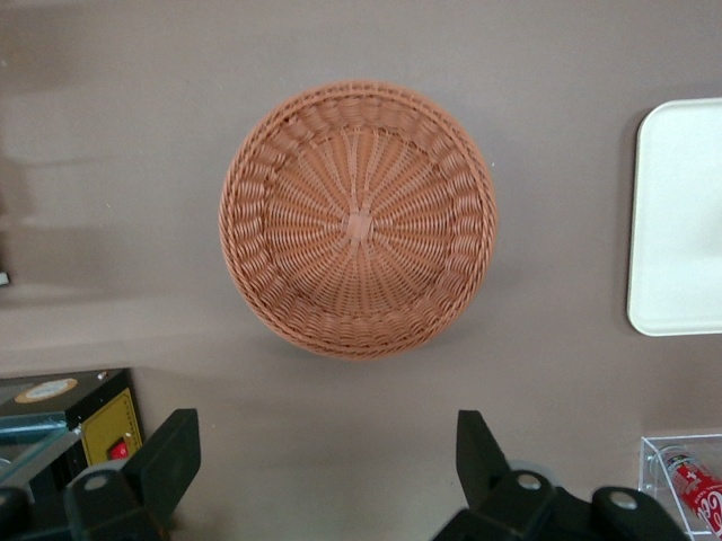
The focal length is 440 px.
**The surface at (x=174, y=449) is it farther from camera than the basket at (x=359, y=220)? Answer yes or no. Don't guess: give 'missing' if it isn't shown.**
no

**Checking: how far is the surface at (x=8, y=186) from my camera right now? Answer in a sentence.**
In this image, the depth of the surface at (x=8, y=186) is roughly 0.524 m.

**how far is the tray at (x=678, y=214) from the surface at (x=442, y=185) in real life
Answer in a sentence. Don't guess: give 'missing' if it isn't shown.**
The actual distance between the surface at (x=442, y=185) and the tray at (x=678, y=214) is close to 0.272 m.

